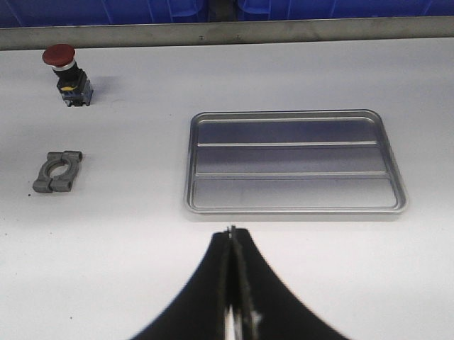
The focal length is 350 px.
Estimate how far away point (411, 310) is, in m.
0.312
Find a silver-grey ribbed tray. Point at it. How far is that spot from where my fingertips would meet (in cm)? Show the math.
Where the fingertips would meet: at (233, 257), depth: about 11.7 cm
Silver-grey ribbed tray: at (301, 161), depth: about 41.0 cm
Forward = object depth - fingertip depth = 41.0 - 11.7 = 29.3 cm
Right of the fingertips: about 8.7 cm
Down from the fingertips: about -3.3 cm
Distance = sqrt(forward^2 + right^2 + down^2) = sqrt(29.3^2 + 8.7^2 + (-3.3)^2) = 30.7 cm
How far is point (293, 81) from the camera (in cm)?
49.5
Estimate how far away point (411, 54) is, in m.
0.519
